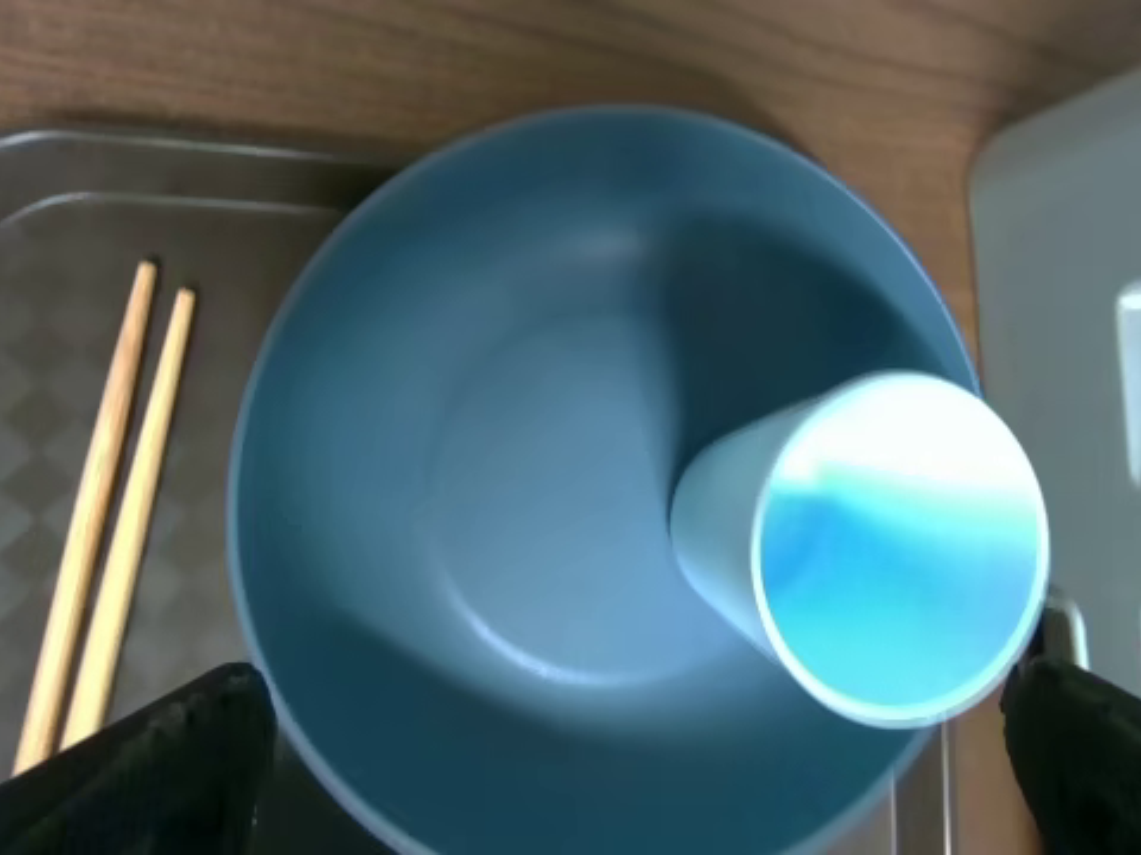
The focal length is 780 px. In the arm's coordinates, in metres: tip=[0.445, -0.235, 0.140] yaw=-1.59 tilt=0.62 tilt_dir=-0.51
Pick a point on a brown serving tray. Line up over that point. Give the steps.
Brown serving tray: pixel (22, 226)
Spot straight below the gripper: (487, 576)
Error right in the picture ≈ -0.122 m
Error up in the picture ≈ 0.093 m
Picture right, in the arm's axes = (cos(yaw), sin(yaw)) = (cos(-1.59), sin(-1.59)) = (-0.019, -1.000)
Picture up, in the arm's axes = (-sin(yaw), cos(yaw)) = (1.000, -0.019)
Move = error right · picture right + error up · picture up = -0.122 · (-0.019, -1.000) + 0.093 · (1.000, -0.019) = (0.095, 0.120) m
Target = tip + move = (0.445, -0.235) + (0.095, 0.120) = (0.540, -0.115) m
Length of the move = √(0.095² + 0.120²) = 0.153 m
Already lined up (within 0.02 m)? 0.153 ≥ 0.02, so no
